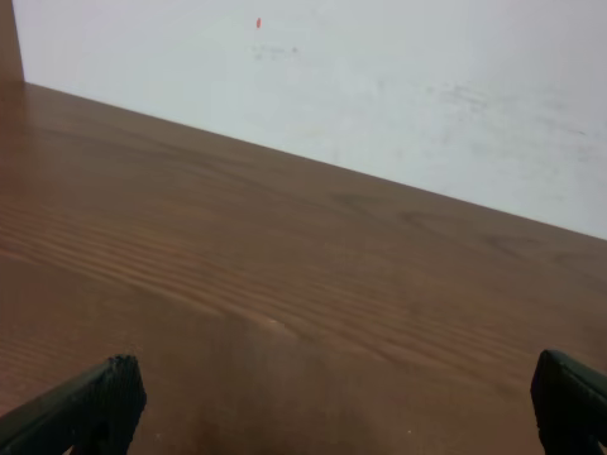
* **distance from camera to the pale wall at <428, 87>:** 530 mm
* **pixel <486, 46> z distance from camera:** 491 mm
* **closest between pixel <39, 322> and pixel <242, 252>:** pixel <39, 322>
